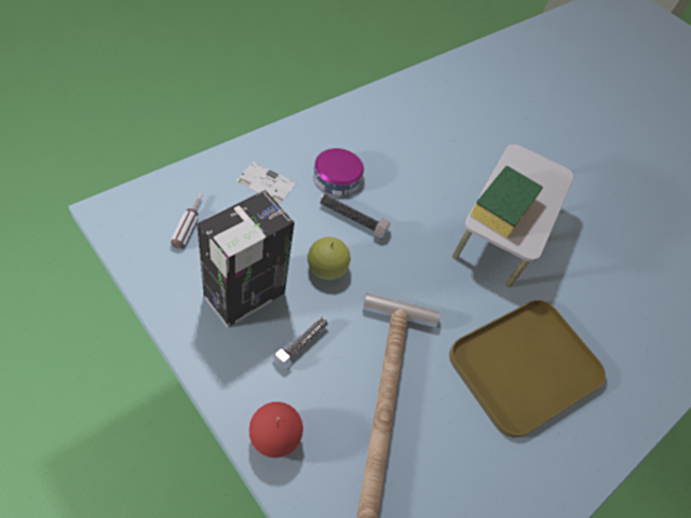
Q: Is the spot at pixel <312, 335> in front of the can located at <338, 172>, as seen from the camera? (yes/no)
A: yes
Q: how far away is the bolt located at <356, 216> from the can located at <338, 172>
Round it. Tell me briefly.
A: About 0.09 m apart.
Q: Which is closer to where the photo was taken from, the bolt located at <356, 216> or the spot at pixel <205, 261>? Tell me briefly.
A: Looks like the spot at pixel <205, 261>.
